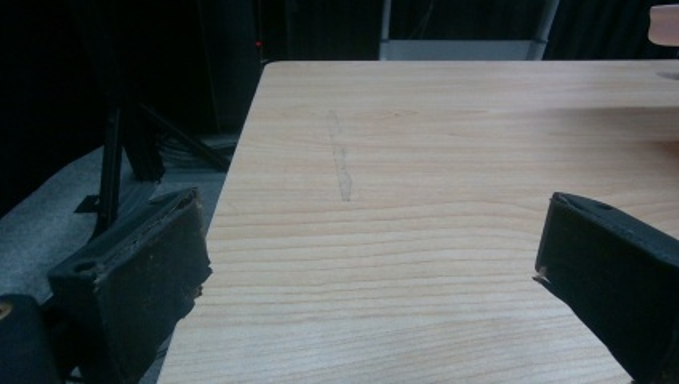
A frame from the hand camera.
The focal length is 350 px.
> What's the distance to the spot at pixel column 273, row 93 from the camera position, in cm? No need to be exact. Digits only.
35
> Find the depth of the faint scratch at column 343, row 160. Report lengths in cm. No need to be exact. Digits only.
26
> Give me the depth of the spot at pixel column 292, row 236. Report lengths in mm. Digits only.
196
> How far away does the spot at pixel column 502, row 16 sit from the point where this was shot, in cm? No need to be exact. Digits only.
112
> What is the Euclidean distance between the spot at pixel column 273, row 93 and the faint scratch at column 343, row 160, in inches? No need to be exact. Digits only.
5
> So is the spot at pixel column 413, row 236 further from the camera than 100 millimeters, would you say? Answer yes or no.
Yes.
